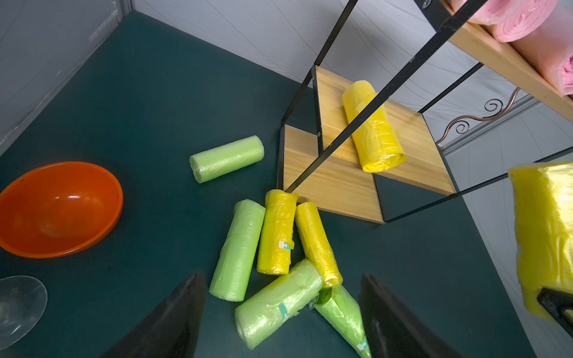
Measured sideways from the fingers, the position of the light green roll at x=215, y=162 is 12.1 cm to the left.
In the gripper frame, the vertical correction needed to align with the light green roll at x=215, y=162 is 5.6 cm down.
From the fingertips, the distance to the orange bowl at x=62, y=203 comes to 33.7 cm.
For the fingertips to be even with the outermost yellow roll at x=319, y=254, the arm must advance 18.6 cm.
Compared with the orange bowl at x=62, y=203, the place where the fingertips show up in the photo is lower.
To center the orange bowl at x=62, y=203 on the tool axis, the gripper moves 29.1 cm to the left and 6.4 cm down.
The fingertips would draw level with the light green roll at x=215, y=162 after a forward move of 26.5 cm.
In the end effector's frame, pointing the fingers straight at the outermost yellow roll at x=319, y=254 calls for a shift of 6.1 cm to the right and 18.2 cm down.
